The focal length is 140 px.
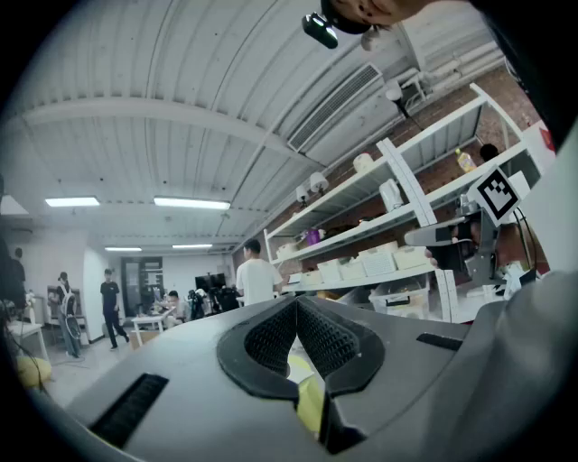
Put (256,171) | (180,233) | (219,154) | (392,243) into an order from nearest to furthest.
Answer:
(392,243), (219,154), (256,171), (180,233)

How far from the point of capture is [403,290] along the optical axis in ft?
3.431

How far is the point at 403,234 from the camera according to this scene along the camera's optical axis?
51.26 inches

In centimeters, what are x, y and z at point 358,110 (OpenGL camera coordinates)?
(69.5, 126.7, -111.4)

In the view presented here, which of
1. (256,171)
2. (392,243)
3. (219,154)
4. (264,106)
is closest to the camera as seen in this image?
(392,243)

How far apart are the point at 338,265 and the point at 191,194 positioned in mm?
2756

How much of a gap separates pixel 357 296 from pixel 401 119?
6.999 ft

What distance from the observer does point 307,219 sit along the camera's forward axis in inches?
73.03

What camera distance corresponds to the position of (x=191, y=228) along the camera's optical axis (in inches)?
138.40

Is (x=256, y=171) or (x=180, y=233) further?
(x=180, y=233)

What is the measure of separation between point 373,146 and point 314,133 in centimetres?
84.1

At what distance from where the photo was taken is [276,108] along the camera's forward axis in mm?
1277

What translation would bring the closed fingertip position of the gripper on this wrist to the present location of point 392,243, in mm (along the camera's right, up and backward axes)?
(791, -66, -851)

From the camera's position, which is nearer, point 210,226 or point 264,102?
point 264,102

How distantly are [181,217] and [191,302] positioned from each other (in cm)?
205.4

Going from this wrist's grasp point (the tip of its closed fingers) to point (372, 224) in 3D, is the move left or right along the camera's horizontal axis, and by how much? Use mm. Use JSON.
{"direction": "right", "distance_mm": 625}

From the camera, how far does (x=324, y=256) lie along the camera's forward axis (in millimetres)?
2135

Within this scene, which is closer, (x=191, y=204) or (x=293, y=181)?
(x=191, y=204)

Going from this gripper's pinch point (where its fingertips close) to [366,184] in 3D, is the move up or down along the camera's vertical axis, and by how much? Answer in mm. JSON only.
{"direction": "up", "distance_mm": 498}

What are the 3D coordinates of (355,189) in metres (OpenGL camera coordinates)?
(0.643, 0.399, -1.319)

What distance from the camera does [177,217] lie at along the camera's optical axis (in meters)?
2.786

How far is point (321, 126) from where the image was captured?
4.259ft

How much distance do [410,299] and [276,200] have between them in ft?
10.124

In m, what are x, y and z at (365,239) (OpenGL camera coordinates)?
(0.930, -0.145, -1.646)

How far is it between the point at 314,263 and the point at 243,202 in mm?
2072

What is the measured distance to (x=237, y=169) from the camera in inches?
79.94

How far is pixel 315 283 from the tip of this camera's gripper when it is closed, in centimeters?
150.8
